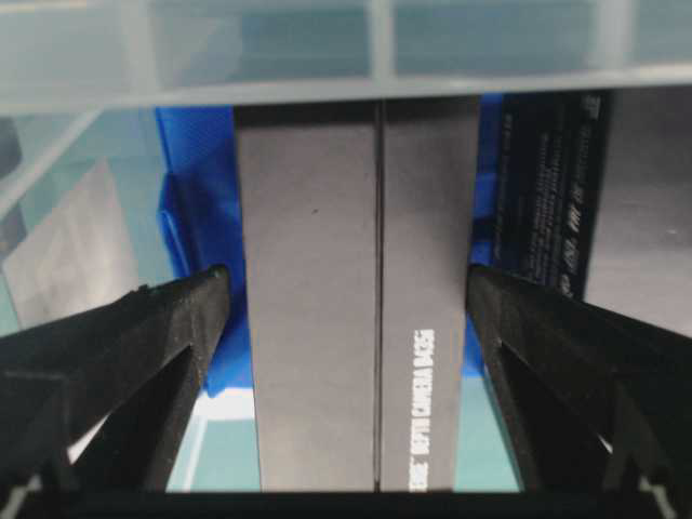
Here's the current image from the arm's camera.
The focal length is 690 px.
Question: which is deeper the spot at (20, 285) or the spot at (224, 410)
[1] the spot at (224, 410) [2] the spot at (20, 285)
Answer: 1

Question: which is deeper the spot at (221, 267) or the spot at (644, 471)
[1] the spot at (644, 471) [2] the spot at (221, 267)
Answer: 2

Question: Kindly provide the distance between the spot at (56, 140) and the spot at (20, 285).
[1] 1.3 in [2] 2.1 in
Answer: 1

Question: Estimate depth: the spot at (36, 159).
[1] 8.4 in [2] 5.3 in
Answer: 2

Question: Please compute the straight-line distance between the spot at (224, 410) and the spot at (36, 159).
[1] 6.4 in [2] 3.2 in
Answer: 1

